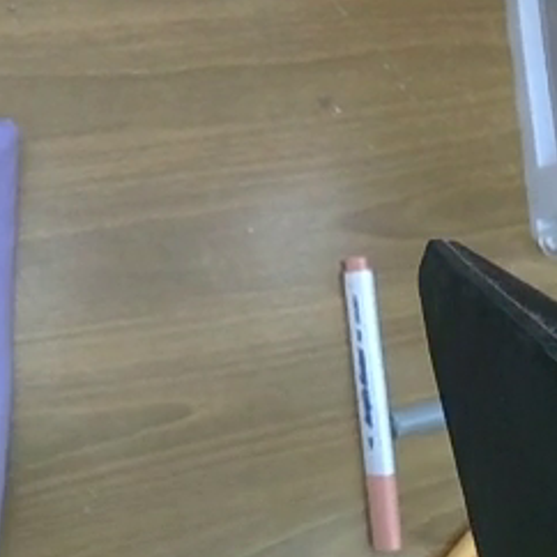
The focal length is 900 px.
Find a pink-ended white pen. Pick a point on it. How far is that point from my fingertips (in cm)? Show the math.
Where the fingertips would meet: pixel (165, 260), depth: about 14.9 cm
Pink-ended white pen: pixel (378, 463), depth: about 37.9 cm
Forward = object depth - fingertip depth = 37.9 - 14.9 = 23.0 cm
Right of the fingertips: about 8.0 cm
Down from the fingertips: about 11.5 cm
Straight-line distance = sqrt(forward^2 + right^2 + down^2) = sqrt(23.0^2 + 8.0^2 + 11.5^2) = 26.9 cm
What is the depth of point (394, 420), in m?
0.387
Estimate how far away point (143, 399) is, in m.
0.374
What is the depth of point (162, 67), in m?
0.413
